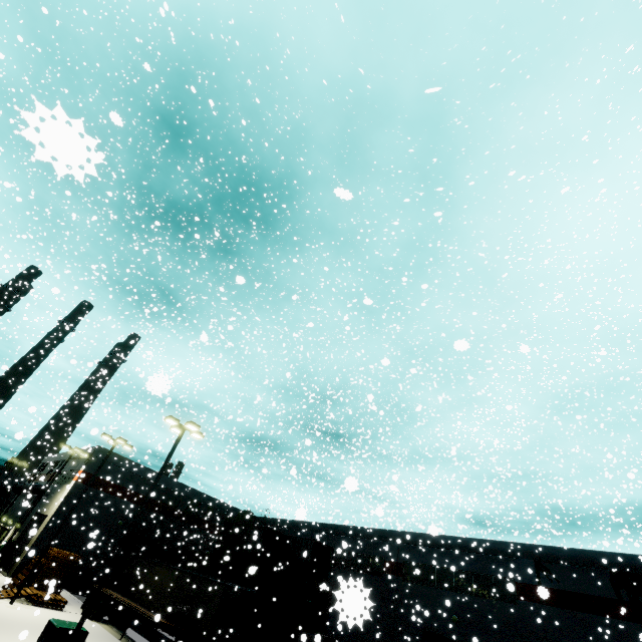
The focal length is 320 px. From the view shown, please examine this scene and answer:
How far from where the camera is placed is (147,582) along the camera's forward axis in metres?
25.3

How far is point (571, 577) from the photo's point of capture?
21.7 m

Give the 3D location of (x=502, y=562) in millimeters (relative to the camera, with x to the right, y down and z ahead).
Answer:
(13784, 18366, 24438)

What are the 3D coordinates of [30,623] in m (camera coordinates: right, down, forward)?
(-14.86, 15.47, 16.42)

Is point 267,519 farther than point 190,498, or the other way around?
point 267,519

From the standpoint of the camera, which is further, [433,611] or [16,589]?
[433,611]

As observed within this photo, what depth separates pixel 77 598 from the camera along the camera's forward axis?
27.2 metres

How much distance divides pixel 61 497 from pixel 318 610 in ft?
84.2

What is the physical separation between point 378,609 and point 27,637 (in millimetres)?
24840

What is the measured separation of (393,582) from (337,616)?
6.78 meters

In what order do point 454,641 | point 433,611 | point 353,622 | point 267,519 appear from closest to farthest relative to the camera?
point 353,622 < point 454,641 < point 433,611 < point 267,519

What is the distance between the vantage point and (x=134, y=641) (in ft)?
62.1

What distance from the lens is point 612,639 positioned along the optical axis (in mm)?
19078

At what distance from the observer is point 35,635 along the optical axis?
15.0 metres

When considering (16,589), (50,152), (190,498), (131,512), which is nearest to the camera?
(50,152)

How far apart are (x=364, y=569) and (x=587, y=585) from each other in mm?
17529

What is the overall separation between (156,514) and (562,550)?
123 ft

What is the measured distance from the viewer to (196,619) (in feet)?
65.9

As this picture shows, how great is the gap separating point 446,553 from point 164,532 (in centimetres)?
2925

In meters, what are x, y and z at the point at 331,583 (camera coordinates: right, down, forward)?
(1.04, 25.81, 31.58)

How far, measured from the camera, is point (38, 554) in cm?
2764

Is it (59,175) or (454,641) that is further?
(454,641)

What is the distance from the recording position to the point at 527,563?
920 inches
